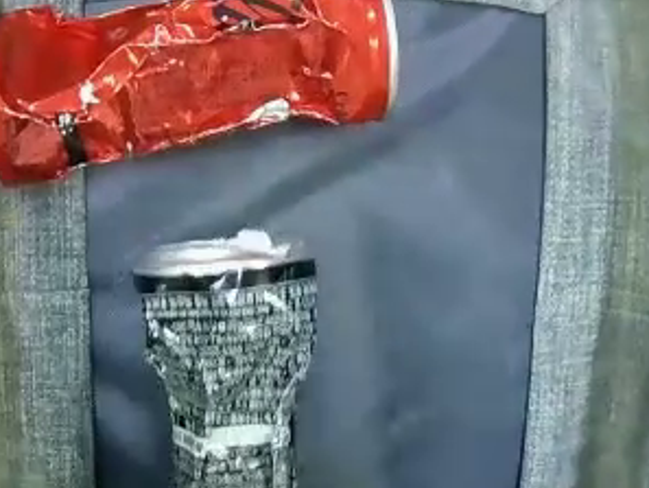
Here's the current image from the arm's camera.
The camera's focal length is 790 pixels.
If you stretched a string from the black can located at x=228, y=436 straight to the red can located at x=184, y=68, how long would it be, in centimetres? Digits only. 11
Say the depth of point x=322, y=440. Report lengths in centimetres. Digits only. 28
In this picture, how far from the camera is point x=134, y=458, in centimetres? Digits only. 27
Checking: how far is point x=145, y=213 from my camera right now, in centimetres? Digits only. 26
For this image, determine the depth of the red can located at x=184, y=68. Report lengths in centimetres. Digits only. 22
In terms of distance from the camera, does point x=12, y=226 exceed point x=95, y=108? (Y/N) Y
